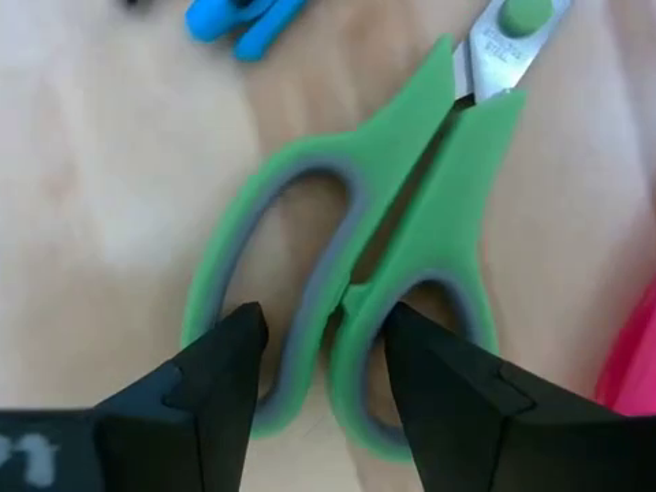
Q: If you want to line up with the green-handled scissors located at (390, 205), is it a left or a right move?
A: The answer is right.
